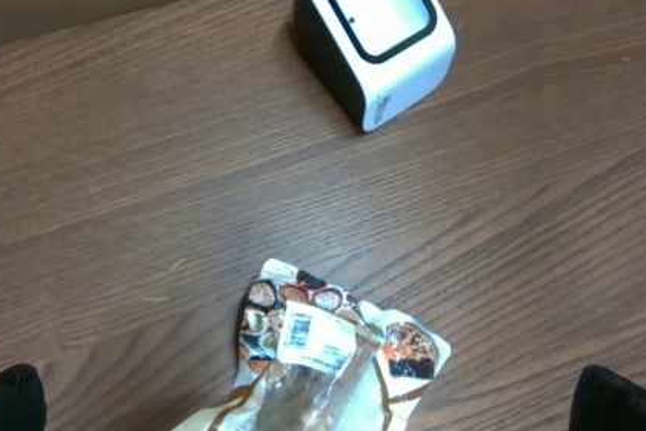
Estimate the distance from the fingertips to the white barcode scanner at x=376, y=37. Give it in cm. Around 30.7 centimeters to the white barcode scanner at x=376, y=37.
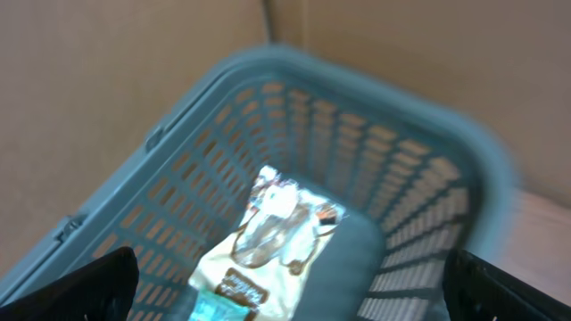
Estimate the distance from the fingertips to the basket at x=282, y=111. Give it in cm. Around 28.3 centimeters to the basket at x=282, y=111.
